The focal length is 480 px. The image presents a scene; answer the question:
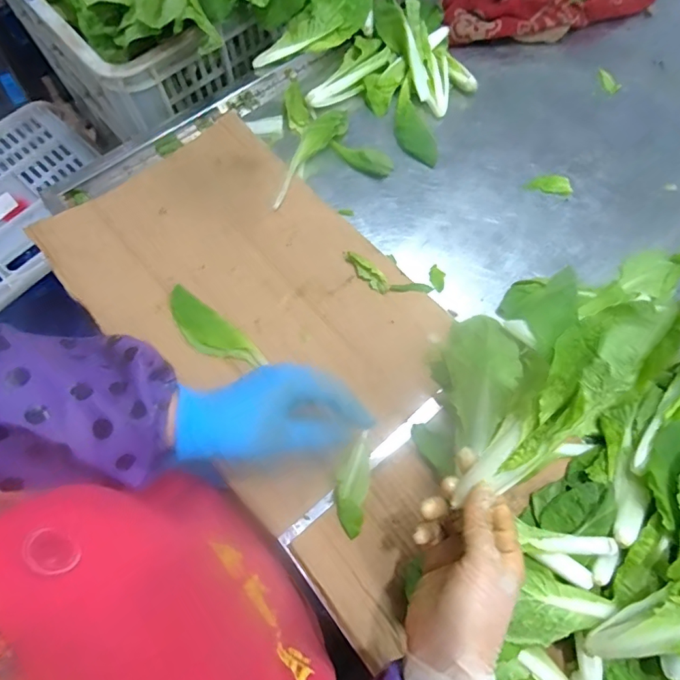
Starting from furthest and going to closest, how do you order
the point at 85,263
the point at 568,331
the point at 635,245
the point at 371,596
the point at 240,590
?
1. the point at 635,245
2. the point at 85,263
3. the point at 371,596
4. the point at 568,331
5. the point at 240,590

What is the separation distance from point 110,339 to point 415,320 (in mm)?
301

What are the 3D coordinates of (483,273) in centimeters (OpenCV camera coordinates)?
(16.1, -7.5, 53.9)

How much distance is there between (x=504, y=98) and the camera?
0.620 metres

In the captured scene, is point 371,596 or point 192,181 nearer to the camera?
point 371,596

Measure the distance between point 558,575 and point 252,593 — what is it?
0.258m

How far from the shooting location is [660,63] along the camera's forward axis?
627 mm

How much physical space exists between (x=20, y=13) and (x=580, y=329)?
90.9 centimetres

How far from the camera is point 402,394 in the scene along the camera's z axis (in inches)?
19.35

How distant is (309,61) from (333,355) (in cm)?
40.5

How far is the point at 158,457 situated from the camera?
32.2 cm

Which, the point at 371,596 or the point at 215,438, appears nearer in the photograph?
the point at 215,438

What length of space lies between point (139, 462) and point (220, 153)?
41.4cm

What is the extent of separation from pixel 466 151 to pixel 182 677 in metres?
0.593

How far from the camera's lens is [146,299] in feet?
1.630

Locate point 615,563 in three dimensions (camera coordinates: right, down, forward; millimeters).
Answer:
(221, 179, 384)

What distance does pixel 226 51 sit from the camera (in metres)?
0.640

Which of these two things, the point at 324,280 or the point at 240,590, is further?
the point at 324,280

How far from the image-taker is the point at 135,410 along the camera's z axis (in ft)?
1.019

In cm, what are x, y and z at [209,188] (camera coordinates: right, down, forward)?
(-15.5, -17.9, 56.8)

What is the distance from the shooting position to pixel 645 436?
0.426 meters

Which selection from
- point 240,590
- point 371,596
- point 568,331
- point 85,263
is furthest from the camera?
point 85,263

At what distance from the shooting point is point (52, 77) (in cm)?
146.3
